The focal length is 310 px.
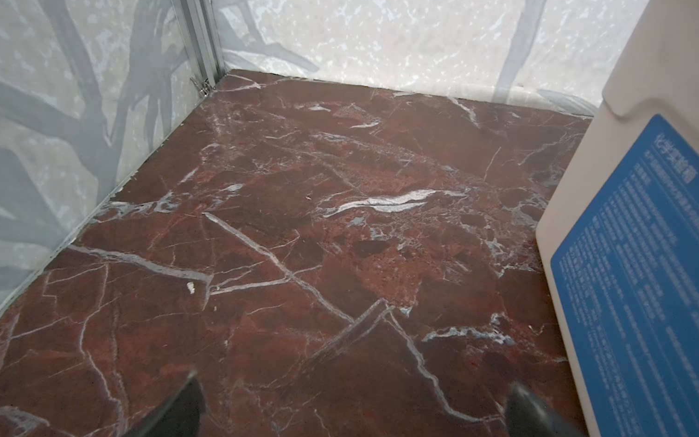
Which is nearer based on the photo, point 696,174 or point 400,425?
point 696,174

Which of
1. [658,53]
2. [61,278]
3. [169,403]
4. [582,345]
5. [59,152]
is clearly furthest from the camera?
[59,152]

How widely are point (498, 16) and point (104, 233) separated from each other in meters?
0.434

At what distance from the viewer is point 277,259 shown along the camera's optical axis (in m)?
0.218

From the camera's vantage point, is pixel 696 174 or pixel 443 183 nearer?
pixel 696 174

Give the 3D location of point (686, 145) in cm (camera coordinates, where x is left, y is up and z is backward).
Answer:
(-12.7, 2.6, -11.7)

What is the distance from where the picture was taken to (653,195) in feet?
0.427

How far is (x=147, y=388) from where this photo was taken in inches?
6.37

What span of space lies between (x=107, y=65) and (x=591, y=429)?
1.468 feet

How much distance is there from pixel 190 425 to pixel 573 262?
20.3cm

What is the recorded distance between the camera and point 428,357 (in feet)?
0.582

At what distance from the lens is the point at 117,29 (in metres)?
0.309

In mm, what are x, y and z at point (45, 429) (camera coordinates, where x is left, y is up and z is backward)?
(146, -95, -148)

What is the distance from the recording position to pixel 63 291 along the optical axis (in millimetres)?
195

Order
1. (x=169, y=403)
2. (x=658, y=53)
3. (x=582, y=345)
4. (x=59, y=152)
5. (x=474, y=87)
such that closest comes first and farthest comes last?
(x=169, y=403)
(x=658, y=53)
(x=582, y=345)
(x=59, y=152)
(x=474, y=87)

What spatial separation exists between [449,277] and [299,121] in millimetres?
217

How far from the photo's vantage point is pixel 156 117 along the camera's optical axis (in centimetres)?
37.3

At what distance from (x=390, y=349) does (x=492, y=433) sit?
6.2 cm

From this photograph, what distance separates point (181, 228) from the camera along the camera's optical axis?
0.232 m

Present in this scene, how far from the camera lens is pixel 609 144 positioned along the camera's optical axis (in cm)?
16.1

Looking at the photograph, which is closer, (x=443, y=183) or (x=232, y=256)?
(x=232, y=256)

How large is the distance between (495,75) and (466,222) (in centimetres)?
24.7

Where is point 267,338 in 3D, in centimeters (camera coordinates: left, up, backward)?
(4.8, -6.6, -18.1)
